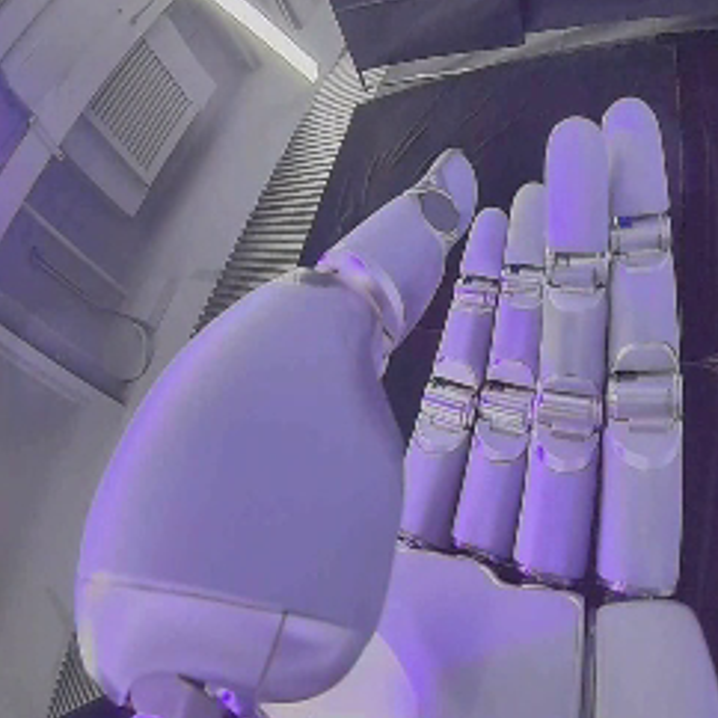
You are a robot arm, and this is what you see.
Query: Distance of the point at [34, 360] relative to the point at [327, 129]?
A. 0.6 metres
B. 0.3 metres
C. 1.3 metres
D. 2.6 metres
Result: C
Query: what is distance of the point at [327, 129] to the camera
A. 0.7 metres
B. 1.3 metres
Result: B
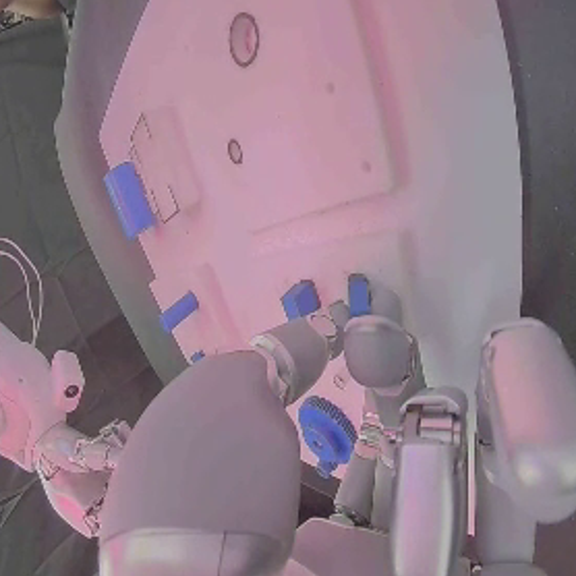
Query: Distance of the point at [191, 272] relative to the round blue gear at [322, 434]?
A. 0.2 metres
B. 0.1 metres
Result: A
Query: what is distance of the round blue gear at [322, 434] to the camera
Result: 0.2 metres.
